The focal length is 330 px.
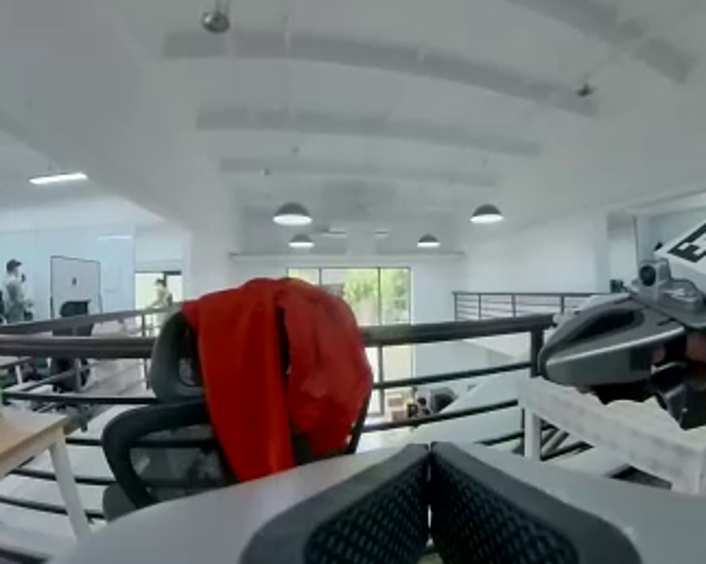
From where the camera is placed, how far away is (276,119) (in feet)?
15.290

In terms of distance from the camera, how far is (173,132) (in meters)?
4.624

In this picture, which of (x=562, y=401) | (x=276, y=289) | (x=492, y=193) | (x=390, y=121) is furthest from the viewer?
(x=492, y=193)

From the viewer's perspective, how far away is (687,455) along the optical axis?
1.669 ft

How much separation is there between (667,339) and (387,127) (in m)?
5.215

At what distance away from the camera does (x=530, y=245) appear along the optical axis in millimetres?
5706

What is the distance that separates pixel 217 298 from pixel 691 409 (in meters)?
0.577

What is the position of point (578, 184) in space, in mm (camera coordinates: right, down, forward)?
(3680, -1662, 4527)

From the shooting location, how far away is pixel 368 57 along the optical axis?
3385mm

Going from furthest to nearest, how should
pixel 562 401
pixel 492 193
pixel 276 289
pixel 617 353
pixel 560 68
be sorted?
pixel 492 193 → pixel 560 68 → pixel 562 401 → pixel 276 289 → pixel 617 353

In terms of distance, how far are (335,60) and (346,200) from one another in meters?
3.672

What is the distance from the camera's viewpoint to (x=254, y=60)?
346.6 cm

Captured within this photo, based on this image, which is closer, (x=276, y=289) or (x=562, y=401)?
(x=276, y=289)

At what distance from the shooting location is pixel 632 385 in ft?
0.642

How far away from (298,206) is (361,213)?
2497mm

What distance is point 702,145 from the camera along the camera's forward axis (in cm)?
251.8

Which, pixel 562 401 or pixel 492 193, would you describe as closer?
pixel 562 401

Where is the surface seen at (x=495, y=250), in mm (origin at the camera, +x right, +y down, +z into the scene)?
(2970, -678, 6488)

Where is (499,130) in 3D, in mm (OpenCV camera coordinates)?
(2282, -2503, 4680)

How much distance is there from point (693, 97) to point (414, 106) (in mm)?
3886

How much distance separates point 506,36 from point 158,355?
13.214 ft

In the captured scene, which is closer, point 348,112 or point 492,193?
point 348,112

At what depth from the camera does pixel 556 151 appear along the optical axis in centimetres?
480.2
